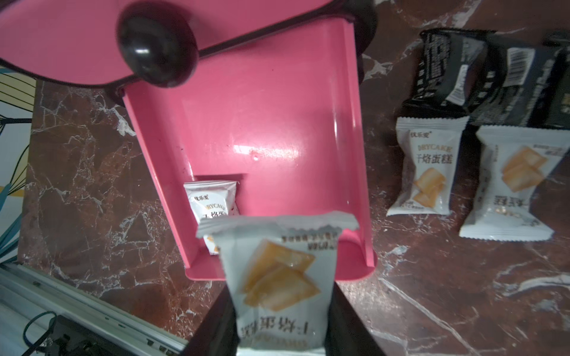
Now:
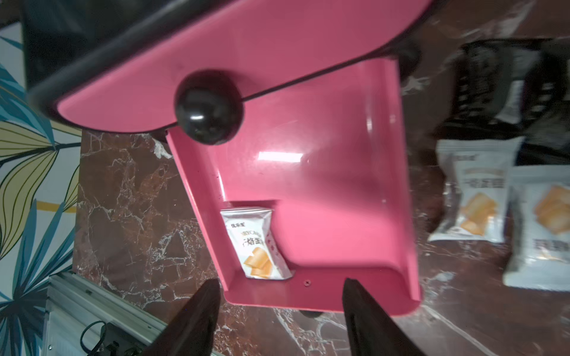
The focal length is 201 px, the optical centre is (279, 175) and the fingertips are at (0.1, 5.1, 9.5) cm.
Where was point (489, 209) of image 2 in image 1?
[439, 183]
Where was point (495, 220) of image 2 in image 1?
[443, 193]
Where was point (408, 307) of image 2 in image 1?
[363, 273]
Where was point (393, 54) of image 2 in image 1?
[351, 14]
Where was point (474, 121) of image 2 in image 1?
[428, 103]
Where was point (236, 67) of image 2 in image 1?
[192, 6]
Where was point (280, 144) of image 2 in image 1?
[246, 115]
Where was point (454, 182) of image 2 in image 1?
[409, 158]
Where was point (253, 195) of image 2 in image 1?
[218, 170]
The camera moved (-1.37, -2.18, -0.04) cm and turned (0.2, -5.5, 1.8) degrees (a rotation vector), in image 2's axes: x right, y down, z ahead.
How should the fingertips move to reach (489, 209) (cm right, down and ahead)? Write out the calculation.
Match in image 1: (439, 183)
Lens distortion: small
Without the rotation = (439, 183) rotated by (-0.2, 5.5, -1.8) degrees = (473, 179)
Parallax in y = 179 - 209 = -30 px
Pixels from centre = 179 - 175 = 4 px
Depth = (focal length * move down - pixels from centre * move ahead) / parallax = (201 * (-2.18) - 4 * (-0.04)) / (-30) = (-438.18 - (-0.16)) / (-30) = -438.02 / (-30) = 14.6 cm
Right of the camera = (x - centre x) * depth / focal length = (489 - 279) * 14.6 / 201 = 15.3 cm
Down from the camera = (y - centre y) * depth / focal length = (209 - 175) * 14.6 / 201 = 2.5 cm
From the fingertips = (right, down, depth) - fingertips = (15.3, 2.5, 14.6) - (0.1, 5.1, 9.5) = (15.2, -2.6, 5.1) cm
Between the fingers? no
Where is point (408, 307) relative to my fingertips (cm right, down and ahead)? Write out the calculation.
Match in image 1: (363, 273)
Lens distortion: small
Without the rotation = (363, 273) rotated by (-0.2, 5.5, -1.8) degrees = (390, 275)
Parallax in y = 275 - 307 = -32 px
Pixels from centre = 275 - 175 = 100 px
Depth = (focal length * move down - pixels from centre * move ahead) / parallax = (201 * (-2.18) - 100 * (-0.04)) / (-32) = (-438.18 - (-4)) / (-32) = -434.18 / (-32) = 13.6 cm
Right of the camera ≈ 8.8 cm
Down from the camera ≈ 8.4 cm
From the fingertips = (right, down, depth) - fingertips = (8.8, 8.4, 13.6) - (0.1, 5.1, 9.5) = (8.7, 3.3, 4.1) cm
Between the fingers? no
